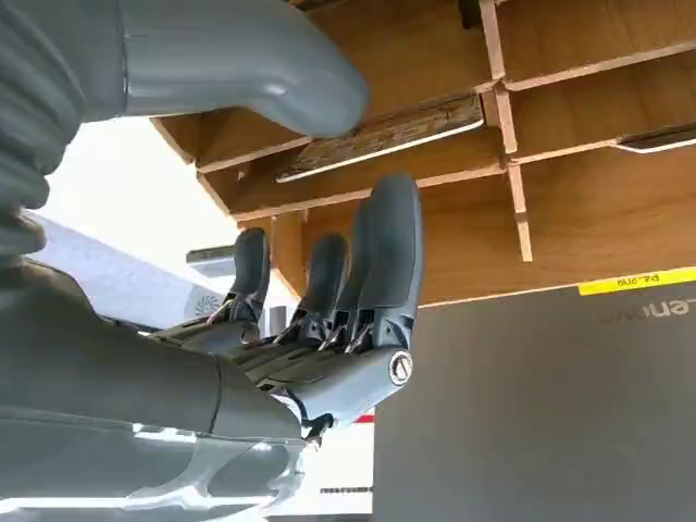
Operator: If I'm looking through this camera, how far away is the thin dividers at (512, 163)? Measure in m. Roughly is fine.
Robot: About 0.15 m from the camera.
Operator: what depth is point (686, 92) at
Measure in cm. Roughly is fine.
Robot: 13 cm from the camera.
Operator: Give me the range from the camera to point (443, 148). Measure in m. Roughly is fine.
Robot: Point (443, 148) sits about 0.16 m away.
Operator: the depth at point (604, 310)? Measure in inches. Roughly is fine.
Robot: 11 in or so.
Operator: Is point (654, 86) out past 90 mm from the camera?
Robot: yes
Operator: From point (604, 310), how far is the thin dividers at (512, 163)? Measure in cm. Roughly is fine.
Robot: approx 19 cm
